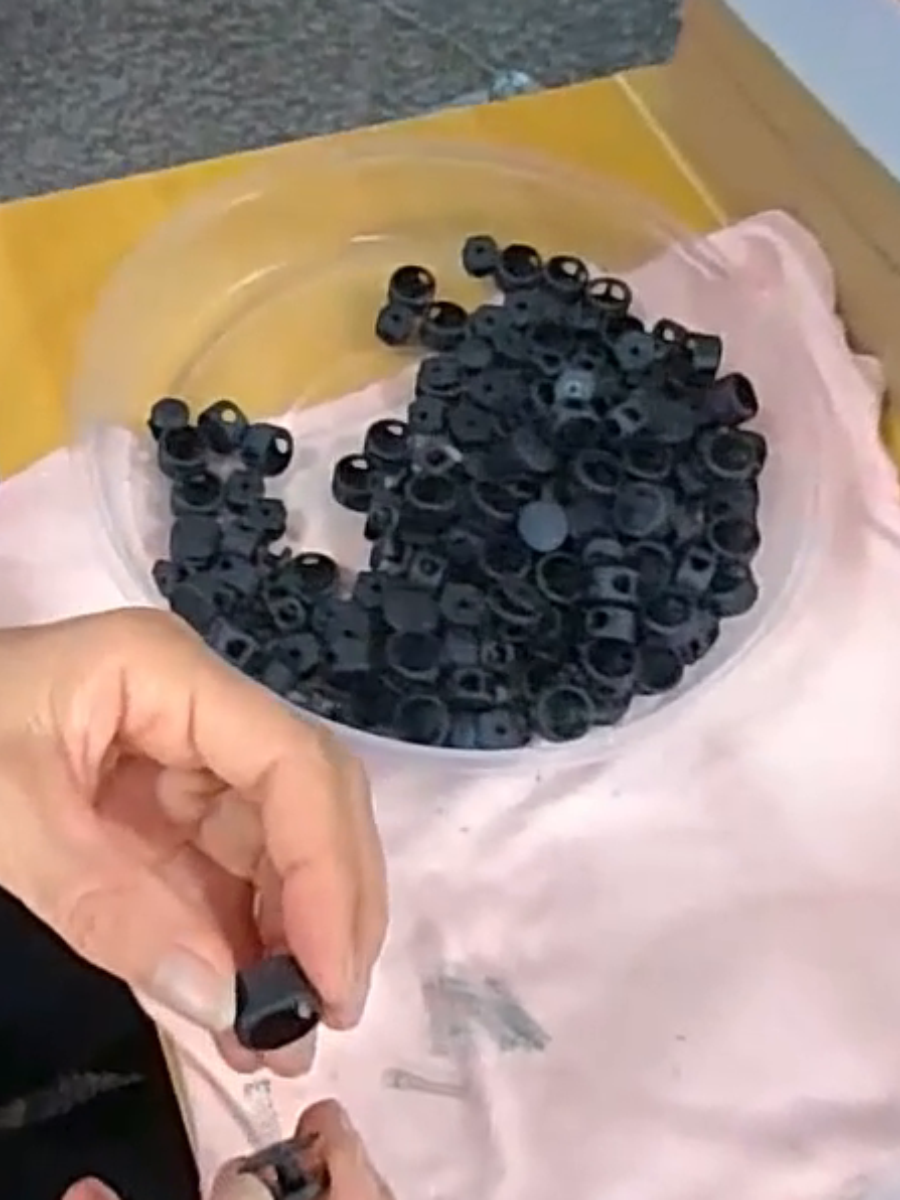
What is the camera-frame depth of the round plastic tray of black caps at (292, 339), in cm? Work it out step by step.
Edges: (115, 566), (723, 263)
Real span across the line of sight ~ 22.9 cm
Span in the image = sqrt((723 - 115)**2 + (566 - 263)**2) = 679 px
Focal length ~ 1200 px
Distance = focal length * real span / span in the image = 1200 * 22.9 / 679 = 40.5 cm
